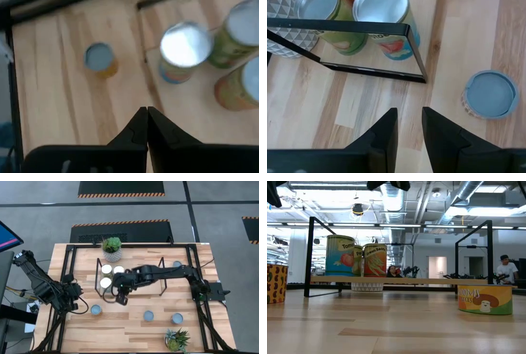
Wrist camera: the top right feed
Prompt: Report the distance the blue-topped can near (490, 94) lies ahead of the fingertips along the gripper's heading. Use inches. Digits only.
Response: 4.6

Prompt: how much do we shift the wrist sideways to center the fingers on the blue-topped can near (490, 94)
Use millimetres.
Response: 120 to the right

